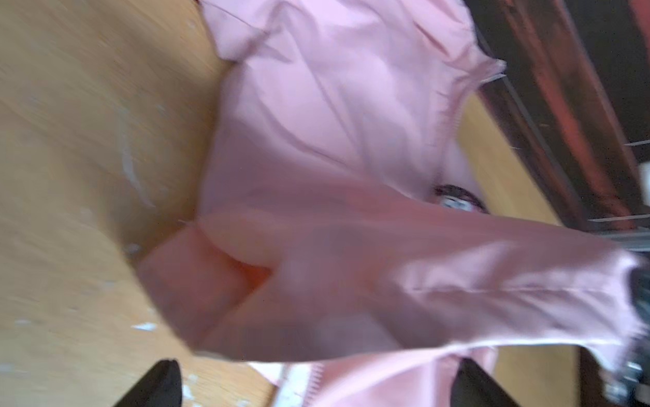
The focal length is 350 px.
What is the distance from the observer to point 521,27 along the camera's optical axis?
53.0 cm

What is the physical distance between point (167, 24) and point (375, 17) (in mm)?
200

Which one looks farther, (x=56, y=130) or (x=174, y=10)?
(x=174, y=10)

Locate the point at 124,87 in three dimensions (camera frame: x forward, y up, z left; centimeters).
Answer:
(22.7, 7.3, 13.6)

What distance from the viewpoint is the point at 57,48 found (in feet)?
0.67

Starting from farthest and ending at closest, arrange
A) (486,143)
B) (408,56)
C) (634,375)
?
(486,143) → (408,56) → (634,375)

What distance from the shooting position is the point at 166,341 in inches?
8.93

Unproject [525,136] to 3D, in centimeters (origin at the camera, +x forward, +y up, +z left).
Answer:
(69.7, 12.5, -39.3)

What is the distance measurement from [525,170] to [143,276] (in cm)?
72.2

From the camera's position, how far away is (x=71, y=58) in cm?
20.8

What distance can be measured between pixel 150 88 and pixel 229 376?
200 millimetres

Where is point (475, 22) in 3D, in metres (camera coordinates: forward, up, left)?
(0.548, 0.269, -0.237)

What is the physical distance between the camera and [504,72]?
1.966 ft

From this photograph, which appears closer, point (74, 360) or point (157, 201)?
point (74, 360)

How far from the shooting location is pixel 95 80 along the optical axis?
0.708ft

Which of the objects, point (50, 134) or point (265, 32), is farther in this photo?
point (265, 32)

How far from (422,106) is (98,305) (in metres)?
0.34

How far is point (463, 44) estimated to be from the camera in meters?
0.45

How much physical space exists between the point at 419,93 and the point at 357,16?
0.336 ft

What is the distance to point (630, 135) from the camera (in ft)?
2.02

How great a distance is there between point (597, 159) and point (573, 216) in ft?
0.65

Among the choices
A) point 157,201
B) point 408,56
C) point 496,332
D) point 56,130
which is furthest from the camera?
point 408,56

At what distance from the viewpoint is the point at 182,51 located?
259mm
